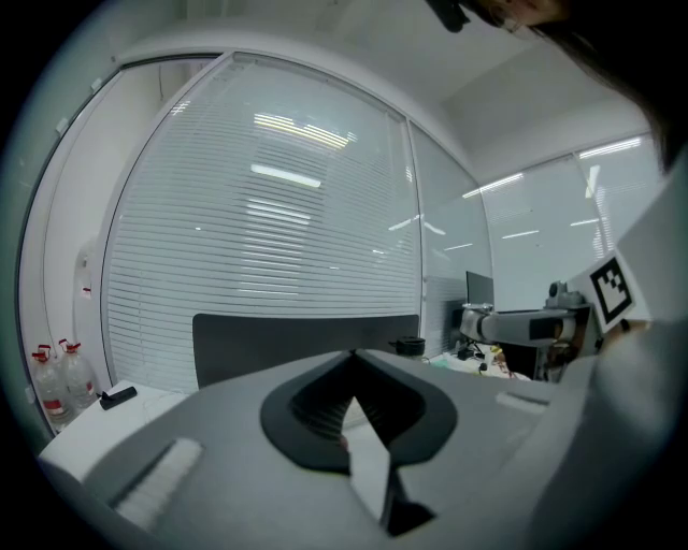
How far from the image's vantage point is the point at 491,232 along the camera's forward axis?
132.0cm

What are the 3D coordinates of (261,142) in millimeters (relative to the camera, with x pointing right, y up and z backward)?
(-296, 471, -443)

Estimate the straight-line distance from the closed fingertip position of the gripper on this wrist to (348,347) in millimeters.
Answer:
423

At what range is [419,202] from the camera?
78.8 centimetres

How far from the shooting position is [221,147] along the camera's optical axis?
0.379m

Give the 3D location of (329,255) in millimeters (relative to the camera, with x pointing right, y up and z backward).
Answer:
(-51, 63, -529)

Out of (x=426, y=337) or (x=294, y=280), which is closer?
(x=294, y=280)

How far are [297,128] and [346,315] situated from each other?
75.7cm

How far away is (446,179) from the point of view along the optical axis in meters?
1.013

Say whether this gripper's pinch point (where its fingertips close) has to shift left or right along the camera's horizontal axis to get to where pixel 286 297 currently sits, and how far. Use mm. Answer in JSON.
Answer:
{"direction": "left", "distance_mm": 180}

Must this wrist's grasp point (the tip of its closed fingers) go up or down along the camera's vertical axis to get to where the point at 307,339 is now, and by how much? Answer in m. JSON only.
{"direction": "down", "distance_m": 0.135}

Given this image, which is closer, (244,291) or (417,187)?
(244,291)

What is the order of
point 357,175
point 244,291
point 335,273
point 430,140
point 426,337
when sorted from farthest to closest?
point 430,140 > point 426,337 > point 357,175 > point 335,273 > point 244,291

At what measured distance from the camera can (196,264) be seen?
13.69 inches

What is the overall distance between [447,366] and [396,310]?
0.359 meters

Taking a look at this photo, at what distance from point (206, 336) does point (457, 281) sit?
123.2 centimetres

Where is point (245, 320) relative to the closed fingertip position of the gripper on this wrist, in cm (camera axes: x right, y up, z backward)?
(-26.1, -6.6, -25.6)

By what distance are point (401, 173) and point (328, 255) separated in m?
0.632

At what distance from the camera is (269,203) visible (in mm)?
452

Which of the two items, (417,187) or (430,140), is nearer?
(417,187)

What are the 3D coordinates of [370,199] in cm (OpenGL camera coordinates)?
(10.5, 31.2, -63.2)

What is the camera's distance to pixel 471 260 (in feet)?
3.484

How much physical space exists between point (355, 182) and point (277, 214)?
0.345m

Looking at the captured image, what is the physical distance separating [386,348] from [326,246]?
1.413 ft

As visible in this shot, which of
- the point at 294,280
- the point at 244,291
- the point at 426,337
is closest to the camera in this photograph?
the point at 244,291

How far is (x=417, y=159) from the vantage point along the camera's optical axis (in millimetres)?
854

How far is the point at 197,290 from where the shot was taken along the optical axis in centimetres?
34.5
